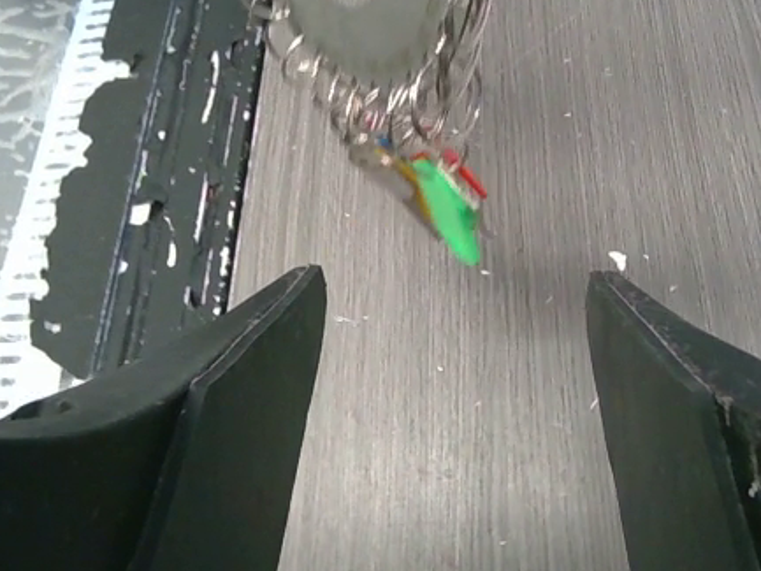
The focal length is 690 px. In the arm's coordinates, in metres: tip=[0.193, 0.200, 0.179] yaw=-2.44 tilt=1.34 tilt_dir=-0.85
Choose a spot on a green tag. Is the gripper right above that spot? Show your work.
Green tag: pixel (434, 185)
Spot straight below the gripper: (495, 419)
Gap right in the image ≈ -0.009 m
Gap up in the image ≈ 0.045 m
Image right, in the arm's axes = (cos(yaw), sin(yaw)) = (cos(-2.44), sin(-2.44)) = (-0.764, -0.645)
Image up, in the arm's axes = (-sin(yaw), cos(yaw)) = (0.645, -0.764)
Move = gap right × image right + gap up × image up = -0.009 × (-0.764, -0.645) + 0.045 × (0.645, -0.764) = (0.036, -0.029) m
New position = tip + move = (0.193, 0.200) + (0.036, -0.029) = (0.229, 0.171) m
Length of the move = √(0.036² + (-0.029)²) = 0.046 m
Lined up (within 0.02 m)? 0.046 ≥ 0.02, so no
